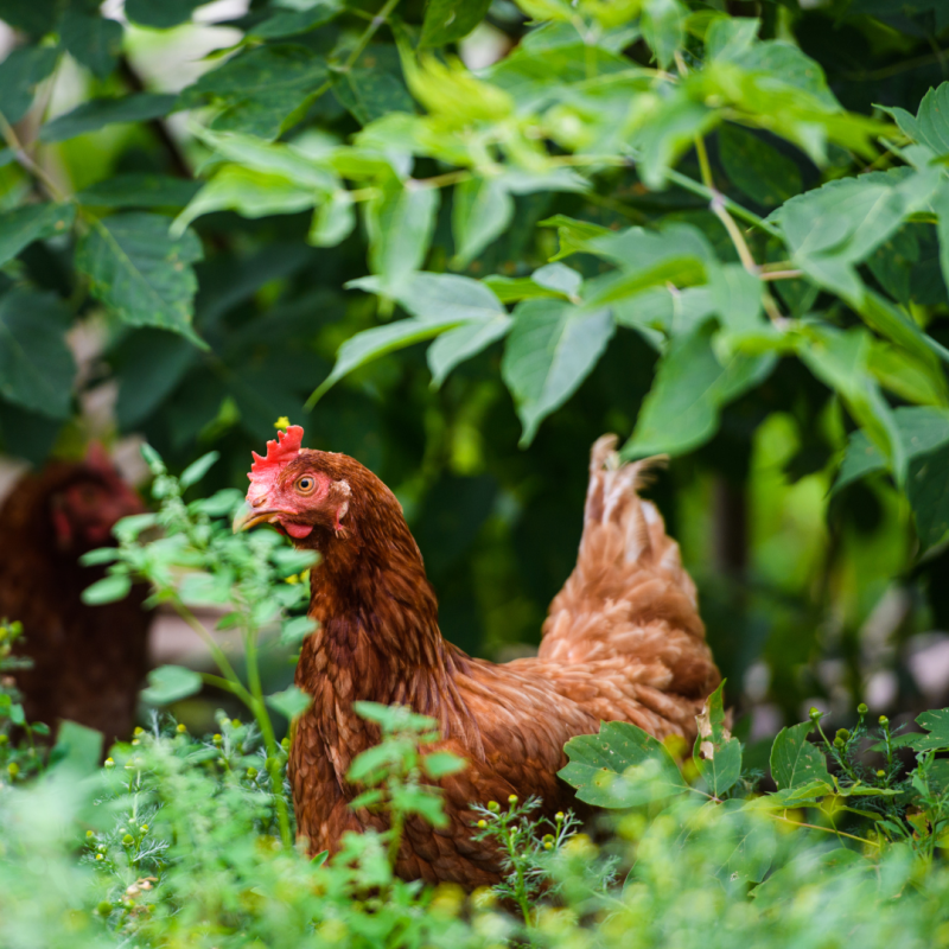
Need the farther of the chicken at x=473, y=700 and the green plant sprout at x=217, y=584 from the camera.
The chicken is the farther one.
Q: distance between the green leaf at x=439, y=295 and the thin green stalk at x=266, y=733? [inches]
About 10.0 in, straight-line.
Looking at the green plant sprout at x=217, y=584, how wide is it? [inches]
Somewhere near 4.5 in.
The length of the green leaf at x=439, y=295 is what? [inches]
Maybe 3.0 in.
